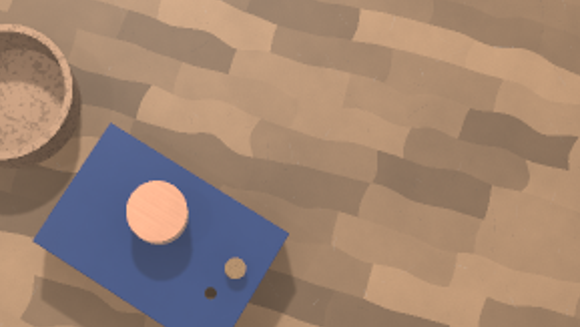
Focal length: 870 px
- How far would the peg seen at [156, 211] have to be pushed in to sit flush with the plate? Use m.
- 0.026 m.
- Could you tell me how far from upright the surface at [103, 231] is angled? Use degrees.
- 90°.
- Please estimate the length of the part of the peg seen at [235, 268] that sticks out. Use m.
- 0.008 m.
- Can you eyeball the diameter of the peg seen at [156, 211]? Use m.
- 0.034 m.
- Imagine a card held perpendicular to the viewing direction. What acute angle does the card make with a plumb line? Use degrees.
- 80°.
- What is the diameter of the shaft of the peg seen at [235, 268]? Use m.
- 0.012 m.
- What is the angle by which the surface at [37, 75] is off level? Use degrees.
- 0°.
